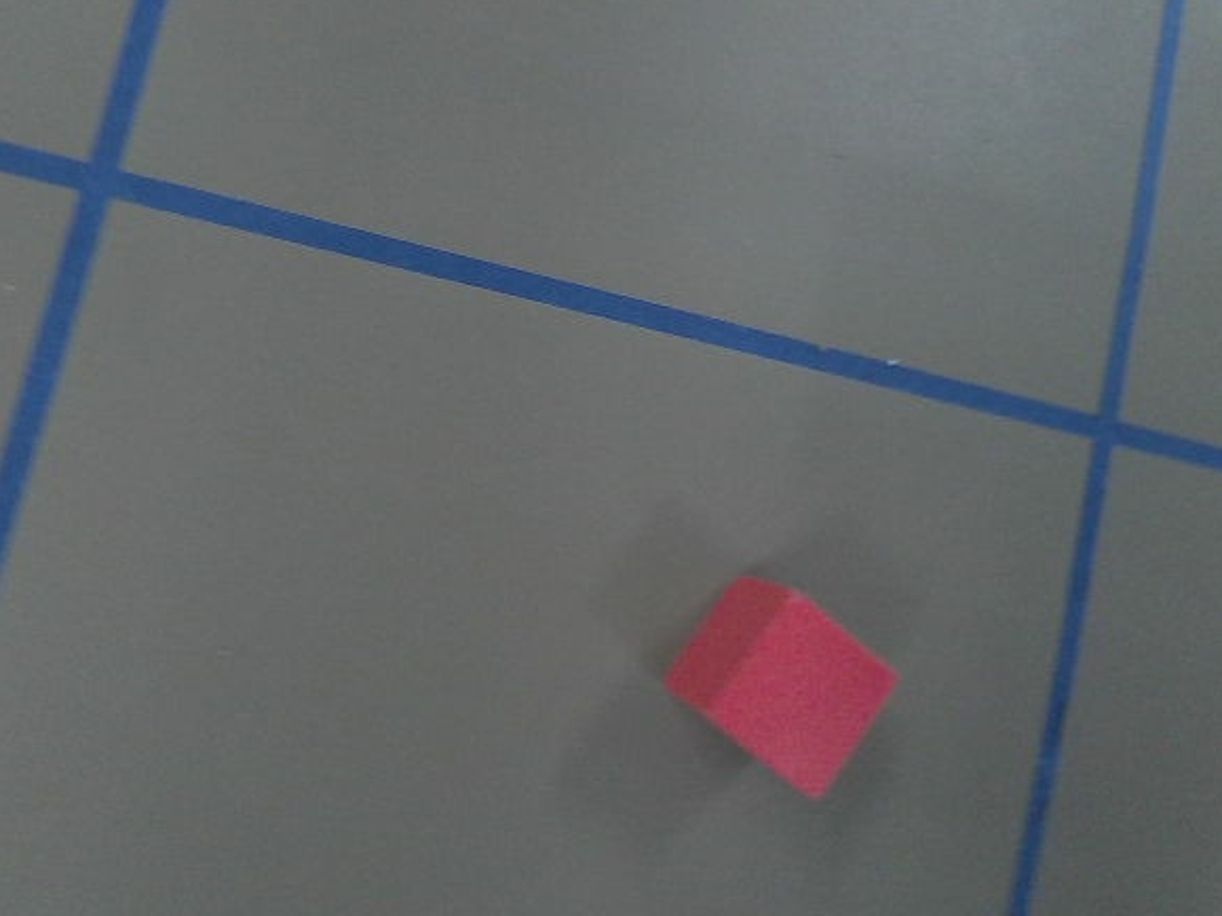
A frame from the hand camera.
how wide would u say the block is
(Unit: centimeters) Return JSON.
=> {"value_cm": 6.6}
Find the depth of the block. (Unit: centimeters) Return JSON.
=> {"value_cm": 32.6}
